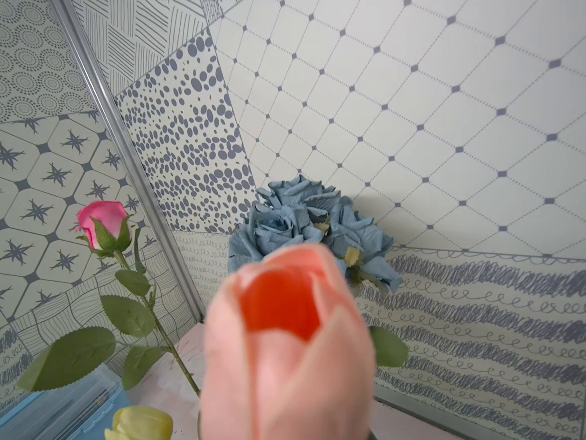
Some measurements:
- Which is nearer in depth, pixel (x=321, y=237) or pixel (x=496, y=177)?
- Should be pixel (x=321, y=237).
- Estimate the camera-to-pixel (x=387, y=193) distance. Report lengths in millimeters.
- 335 mm or so.
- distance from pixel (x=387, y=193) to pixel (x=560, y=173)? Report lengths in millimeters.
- It's about 154 mm.
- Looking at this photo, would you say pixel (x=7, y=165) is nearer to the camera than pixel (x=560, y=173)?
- no
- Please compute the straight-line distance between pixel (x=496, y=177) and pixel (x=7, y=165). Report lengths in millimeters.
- Roughly 800 mm in a straight line.
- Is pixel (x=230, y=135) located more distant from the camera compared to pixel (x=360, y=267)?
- yes
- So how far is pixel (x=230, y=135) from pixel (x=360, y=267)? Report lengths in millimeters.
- Close to 323 mm.
